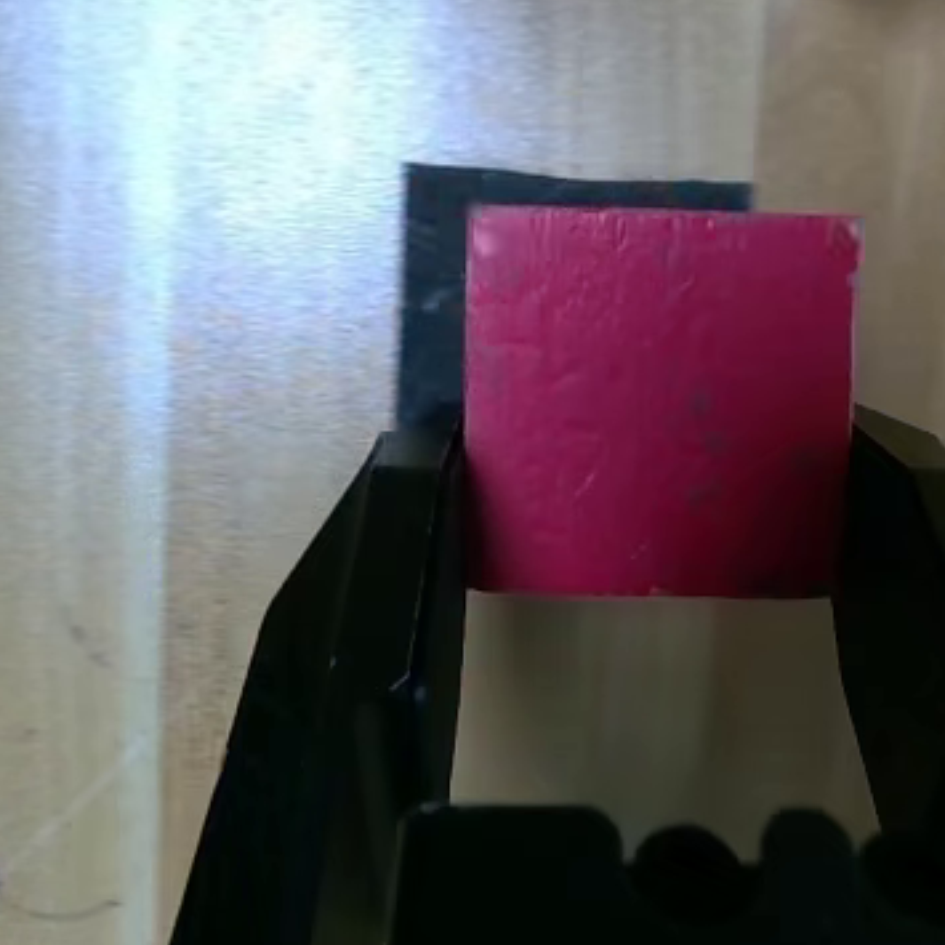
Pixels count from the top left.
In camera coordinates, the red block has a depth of 11 cm.
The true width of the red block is 4 cm.
